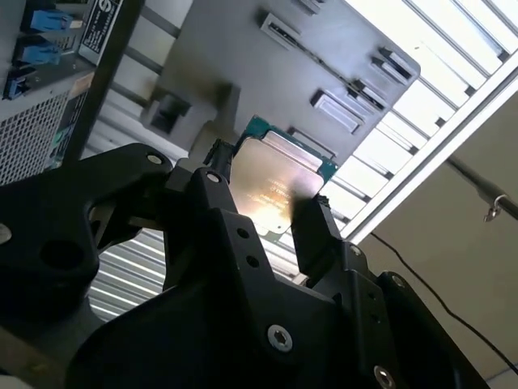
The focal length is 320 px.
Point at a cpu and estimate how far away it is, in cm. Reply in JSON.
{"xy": [273, 179], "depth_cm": 13.9}
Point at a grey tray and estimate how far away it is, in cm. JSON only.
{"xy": [243, 48], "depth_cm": 30.4}
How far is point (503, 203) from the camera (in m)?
0.497
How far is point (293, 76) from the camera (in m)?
0.318
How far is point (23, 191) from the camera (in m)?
0.069
